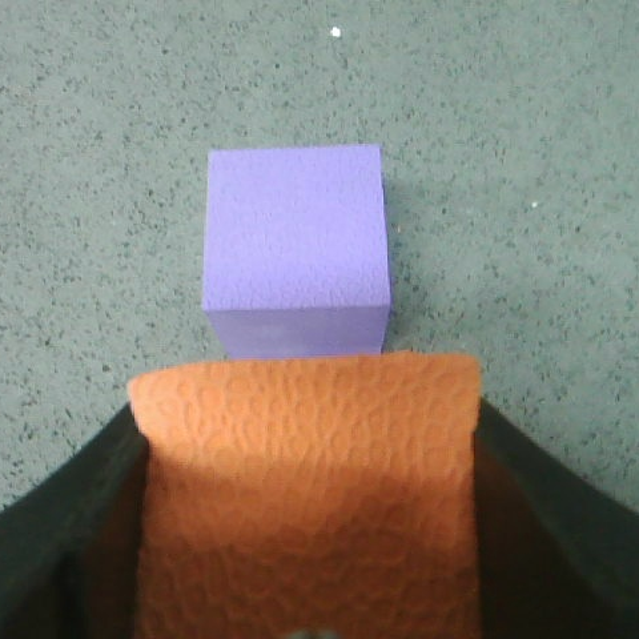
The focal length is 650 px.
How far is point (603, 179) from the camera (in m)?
0.28
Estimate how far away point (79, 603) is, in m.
0.07
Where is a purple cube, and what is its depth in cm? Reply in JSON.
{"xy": [297, 278], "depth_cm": 20.9}
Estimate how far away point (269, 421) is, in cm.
9.9
